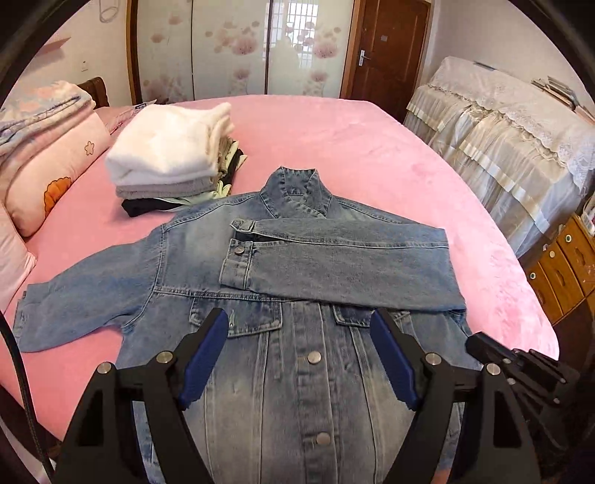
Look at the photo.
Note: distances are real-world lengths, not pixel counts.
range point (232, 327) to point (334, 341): 13 cm
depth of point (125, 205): 41 cm
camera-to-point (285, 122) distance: 81 cm
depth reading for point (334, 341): 28 cm
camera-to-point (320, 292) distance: 32 cm
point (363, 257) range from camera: 37 cm
